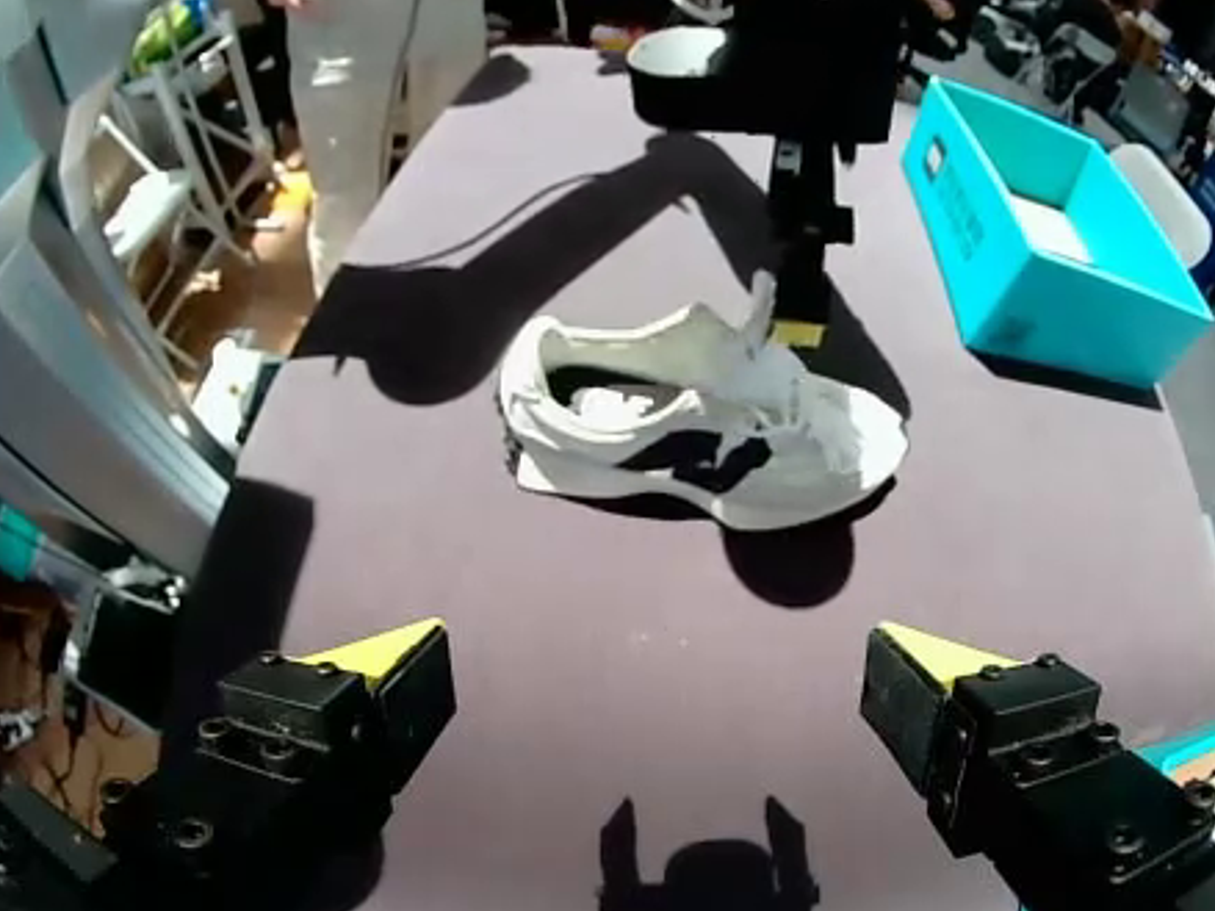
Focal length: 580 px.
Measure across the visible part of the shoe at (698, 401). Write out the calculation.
True size ≈ 14.8 cm
Opposite edges: (683, 311), (720, 521)
Size in pixels = √((720 − 683)² + (521 − 311)²) = 213 px
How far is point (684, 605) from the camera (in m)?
0.378
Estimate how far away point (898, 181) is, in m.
0.695
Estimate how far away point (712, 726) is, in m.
0.335
